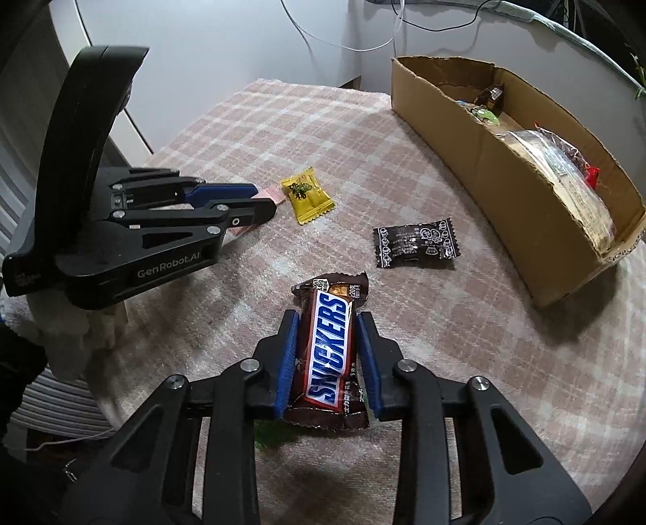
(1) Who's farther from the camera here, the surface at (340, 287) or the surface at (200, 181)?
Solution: It's the surface at (200, 181).
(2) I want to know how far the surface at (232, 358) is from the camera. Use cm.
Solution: Maybe 12.7 cm.
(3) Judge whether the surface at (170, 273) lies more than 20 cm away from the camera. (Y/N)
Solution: N
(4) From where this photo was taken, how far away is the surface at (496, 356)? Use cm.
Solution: I'd estimate 10.6 cm.
